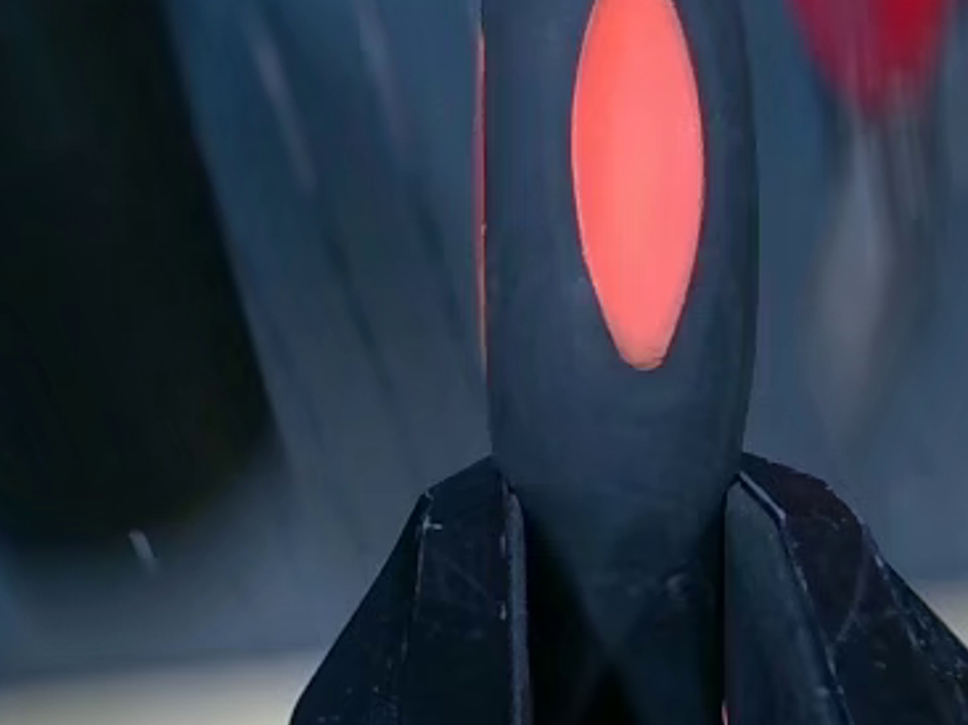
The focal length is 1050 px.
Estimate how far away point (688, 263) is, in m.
0.083
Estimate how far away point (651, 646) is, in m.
0.083
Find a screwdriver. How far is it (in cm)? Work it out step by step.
Pixel: (614, 115)
Endpoints: (494, 445), (743, 439)
Size in pixels = sqrt((743 - 494)**2 + (445 - 439)**2) = 249 px
Real size ~ 2.0 cm
Distance = focal length * real size / size in pixels = 1050 * 2.0 / 249 = 8.4 cm
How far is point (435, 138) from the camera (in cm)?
25.2
